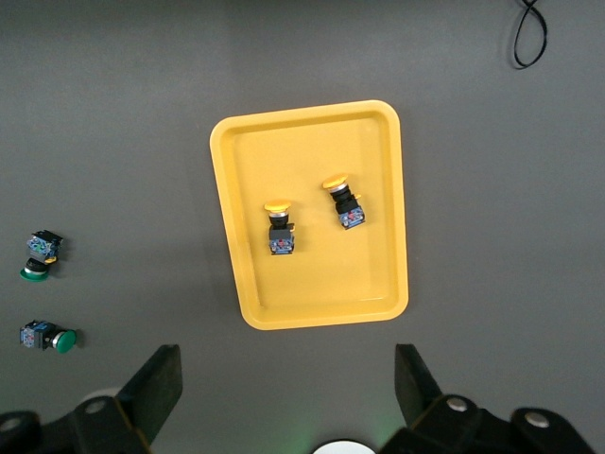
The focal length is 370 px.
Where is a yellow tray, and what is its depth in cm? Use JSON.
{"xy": [343, 276], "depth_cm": 59.2}
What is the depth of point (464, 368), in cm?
63.1
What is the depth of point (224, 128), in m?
0.509
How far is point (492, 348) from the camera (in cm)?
61.8
